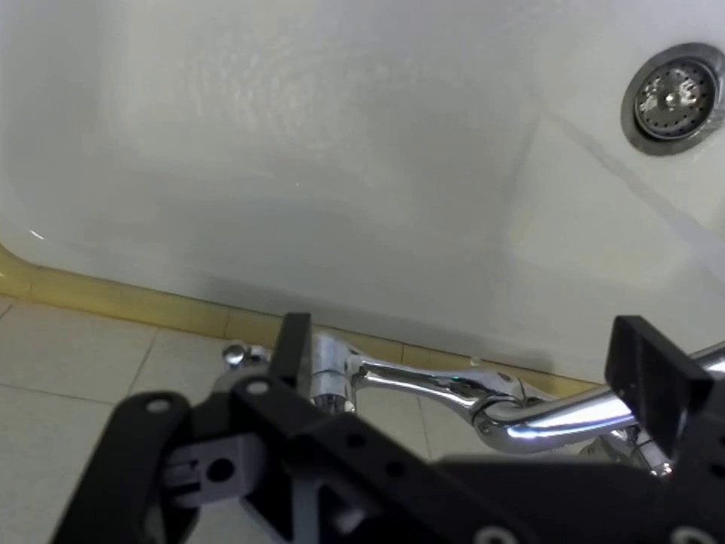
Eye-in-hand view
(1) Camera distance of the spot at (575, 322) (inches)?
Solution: 22.7
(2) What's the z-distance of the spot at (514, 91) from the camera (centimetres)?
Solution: 54.8
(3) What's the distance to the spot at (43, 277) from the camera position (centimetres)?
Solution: 42.9
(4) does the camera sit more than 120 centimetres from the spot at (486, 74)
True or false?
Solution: false
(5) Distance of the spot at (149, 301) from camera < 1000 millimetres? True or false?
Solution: true
